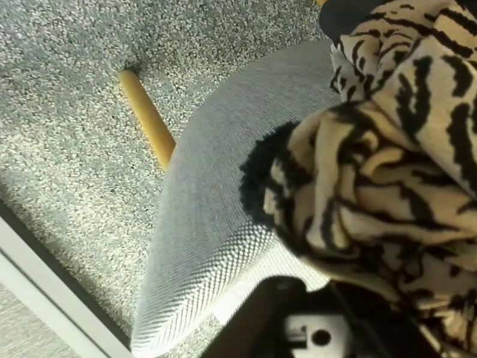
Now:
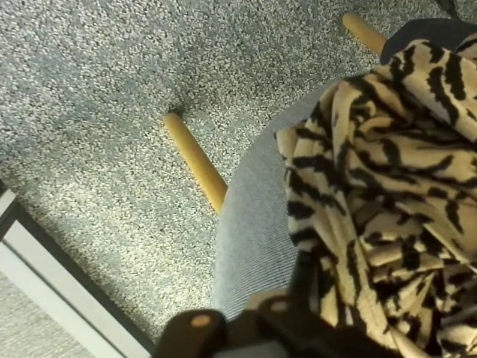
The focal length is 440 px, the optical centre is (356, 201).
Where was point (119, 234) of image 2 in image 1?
[66, 192]
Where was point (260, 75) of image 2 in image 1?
[222, 40]
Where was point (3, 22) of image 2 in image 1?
out of view
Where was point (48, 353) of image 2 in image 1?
out of view
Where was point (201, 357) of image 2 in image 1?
on the gripper
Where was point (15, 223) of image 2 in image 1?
out of view
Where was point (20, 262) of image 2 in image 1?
out of view
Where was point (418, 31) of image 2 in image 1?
out of view
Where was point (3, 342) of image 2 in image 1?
out of view
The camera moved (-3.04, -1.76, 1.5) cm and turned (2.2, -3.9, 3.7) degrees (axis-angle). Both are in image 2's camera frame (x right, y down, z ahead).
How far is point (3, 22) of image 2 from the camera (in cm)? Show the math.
Same point in image 1: out of view, so can't triangulate
Estimated depth ≈ 71.8 cm
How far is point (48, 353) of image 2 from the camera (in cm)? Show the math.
Same point in image 1: out of view, so can't triangulate
Estimated depth ≈ 98.2 cm
